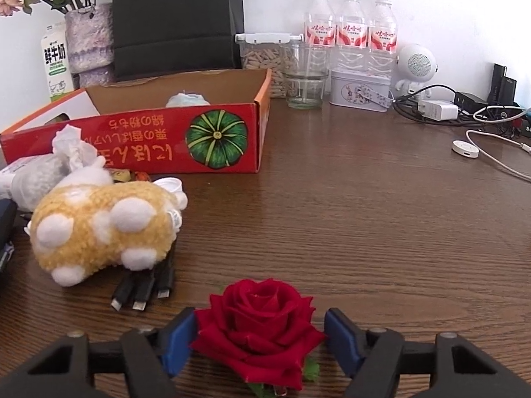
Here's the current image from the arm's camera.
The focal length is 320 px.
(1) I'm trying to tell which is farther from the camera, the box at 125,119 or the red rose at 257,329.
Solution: box
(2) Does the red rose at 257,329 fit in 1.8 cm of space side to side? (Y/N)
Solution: N
